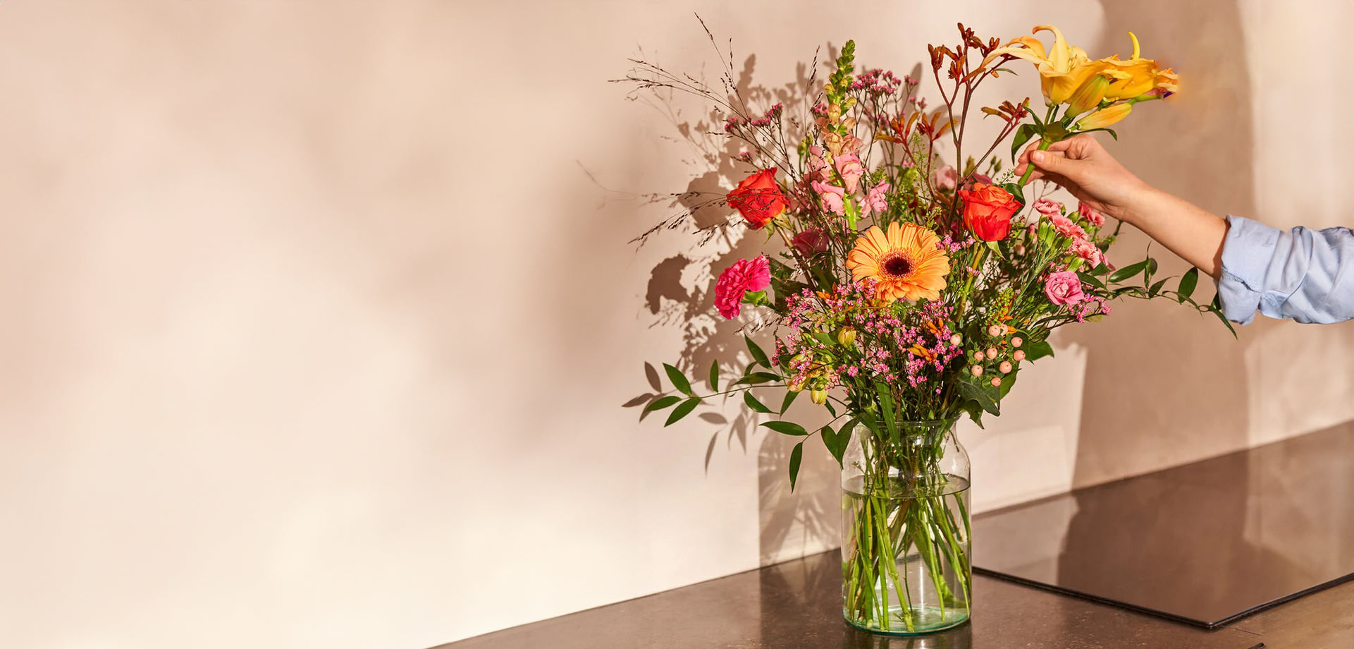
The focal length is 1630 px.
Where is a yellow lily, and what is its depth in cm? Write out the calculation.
Location: (1052, 64)
Opposite edges: (998, 48), (1116, 75)
Size in the image = √((1116 - 998)² + (75 - 48)²) = 121 px
True size ≈ 10.9 cm
Depth = focal length × true size / size in the image = 1630 × 10.9 / 121 = 146.8 cm
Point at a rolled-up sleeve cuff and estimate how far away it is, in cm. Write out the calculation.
Location: (1245, 267)
Opposite edges: (1235, 322), (1252, 221)
Size in the image = √((1252 - 1235)² + (322 - 221)²) = 102 px
True size ≈ 9.8 cm
Depth = focal length × true size / size in the image = 1630 × 9.8 / 102 = 156.6 cm
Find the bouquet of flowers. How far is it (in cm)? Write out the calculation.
Location: (914, 285)
Opposite edges: (849, 618), (963, 29)
Size in the image = √((963 - 849)² + (618 - 29)²) = 600 px
True size ≈ 58.1 cm
Depth = focal length × true size / size in the image = 1630 × 58.1 / 600 = 157.8 cm
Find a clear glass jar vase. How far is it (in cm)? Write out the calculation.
Location: (905, 530)
Opposite edges: (905, 633), (908, 422)
Size in the image = √((908 - 905)² + (633 - 422)²) = 211 px
True size ≈ 20.8 cm
Depth = focal length × true size / size in the image = 1630 × 20.8 / 211 = 160.7 cm
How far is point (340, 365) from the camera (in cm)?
156.0
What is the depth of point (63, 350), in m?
1.426
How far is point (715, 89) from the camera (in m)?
1.791
